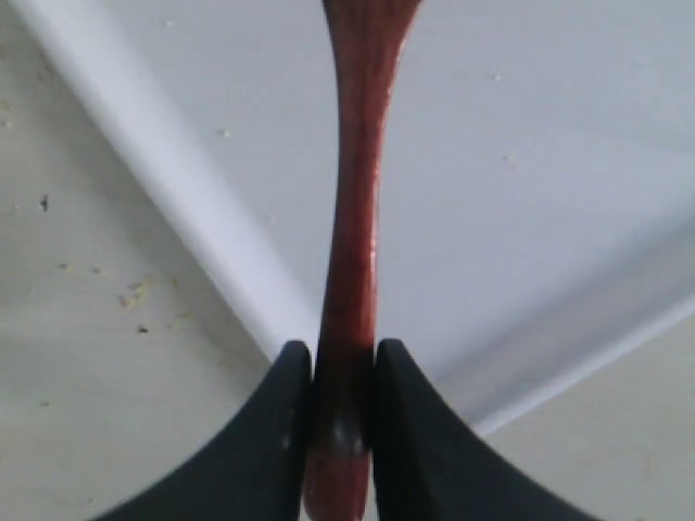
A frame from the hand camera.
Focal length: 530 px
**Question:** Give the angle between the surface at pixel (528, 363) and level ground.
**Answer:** approx. 26°

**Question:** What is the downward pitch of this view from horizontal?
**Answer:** approx. 77°

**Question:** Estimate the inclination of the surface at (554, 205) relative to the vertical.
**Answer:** approx. 89°

